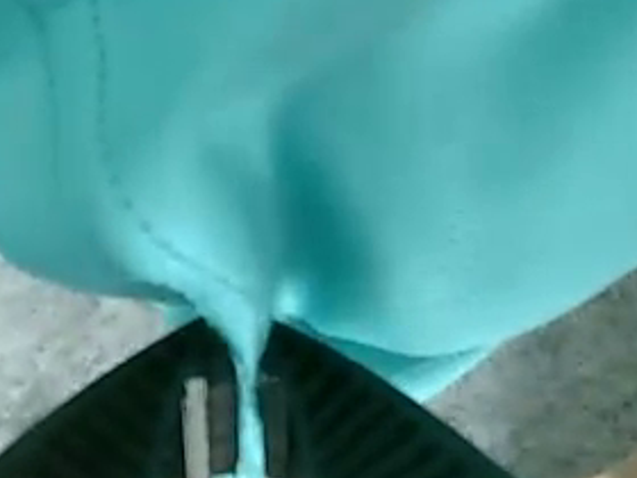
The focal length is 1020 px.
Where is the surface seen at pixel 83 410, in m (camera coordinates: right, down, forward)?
(-0.025, 0.018, 0.110)

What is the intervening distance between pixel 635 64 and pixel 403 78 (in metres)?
0.031

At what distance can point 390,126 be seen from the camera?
0.127 meters

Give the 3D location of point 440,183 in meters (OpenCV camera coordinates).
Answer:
(0.016, -0.007, 0.132)

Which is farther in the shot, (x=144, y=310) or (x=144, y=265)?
(x=144, y=310)

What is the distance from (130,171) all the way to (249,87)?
17 millimetres

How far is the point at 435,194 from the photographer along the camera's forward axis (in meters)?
0.133

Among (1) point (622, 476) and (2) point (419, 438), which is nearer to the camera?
(2) point (419, 438)

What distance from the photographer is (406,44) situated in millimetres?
122

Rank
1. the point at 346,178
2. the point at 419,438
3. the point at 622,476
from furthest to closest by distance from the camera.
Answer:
the point at 622,476, the point at 346,178, the point at 419,438

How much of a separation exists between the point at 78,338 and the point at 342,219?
0.044 meters

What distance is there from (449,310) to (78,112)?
0.194ft

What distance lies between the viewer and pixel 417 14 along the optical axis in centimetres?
12.1

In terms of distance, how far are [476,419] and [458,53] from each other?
3.15 inches

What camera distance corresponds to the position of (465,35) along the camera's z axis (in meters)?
0.124

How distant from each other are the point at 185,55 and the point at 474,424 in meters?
0.098

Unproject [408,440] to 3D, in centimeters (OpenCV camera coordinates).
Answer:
(0.9, 2.1, 10.8)

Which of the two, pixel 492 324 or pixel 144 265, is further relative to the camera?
pixel 492 324

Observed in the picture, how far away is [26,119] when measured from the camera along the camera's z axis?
0.363ft

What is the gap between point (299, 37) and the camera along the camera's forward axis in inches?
4.58

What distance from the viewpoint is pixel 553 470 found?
0.648 feet

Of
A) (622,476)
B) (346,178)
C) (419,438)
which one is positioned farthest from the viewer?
(622,476)

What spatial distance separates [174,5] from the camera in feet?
0.358
